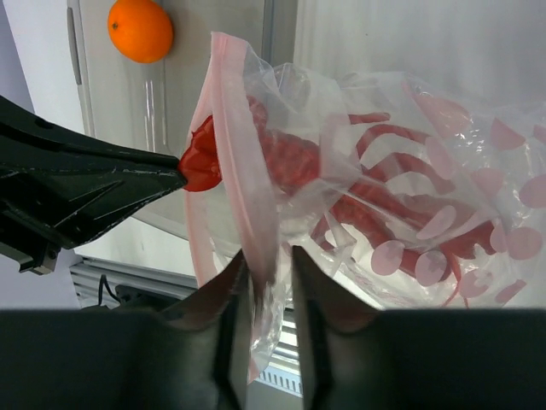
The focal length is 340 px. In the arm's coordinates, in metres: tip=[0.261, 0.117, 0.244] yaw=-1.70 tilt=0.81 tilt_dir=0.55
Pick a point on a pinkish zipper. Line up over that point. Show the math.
Pinkish zipper: pixel (243, 171)
Going straight down, the gripper lands at: (369, 195)
Gap right in the image ≈ -0.007 m
Gap up in the image ≈ 0.037 m
Image right, in the arm's axes = (cos(yaw), sin(yaw)) = (cos(-1.70), sin(-1.70)) = (-0.129, -0.992)
Image up, in the arm's axes = (-sin(yaw), cos(yaw)) = (0.992, -0.129)
Move = gap right × image right + gap up × image up = -0.007 × (-0.129, -0.992) + 0.037 × (0.992, -0.129) = (0.038, 0.002) m
Goal = tip + move = (0.261, 0.117) + (0.038, 0.002) = (0.299, 0.119) m
Length of the move = √(0.038² + 0.002²) = 0.038 m
Lined up already (within 0.02 m)? 0.038 ≥ 0.02, so no
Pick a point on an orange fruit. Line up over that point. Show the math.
Orange fruit: pixel (141, 28)
Going straight down, the gripper lands at: (369, 195)
Gap right in the image ≈ -0.302 m
Gap up in the image ≈ 0.164 m
Image right, in the arm's axes = (cos(yaw), sin(yaw)) = (cos(-1.70), sin(-1.70)) = (-0.129, -0.992)
Image up, in the arm's axes = (-sin(yaw), cos(yaw)) = (0.992, -0.129)
Move = gap right × image right + gap up × image up = -0.302 × (-0.129, -0.992) + 0.164 × (0.992, -0.129) = (0.202, 0.278) m
Goal = tip + move = (0.261, 0.117) + (0.202, 0.278) = (0.463, 0.395) m
Length of the move = √(0.202² + 0.278²) = 0.344 m
Lined up already (within 0.02 m)? 0.344 ≥ 0.02, so no
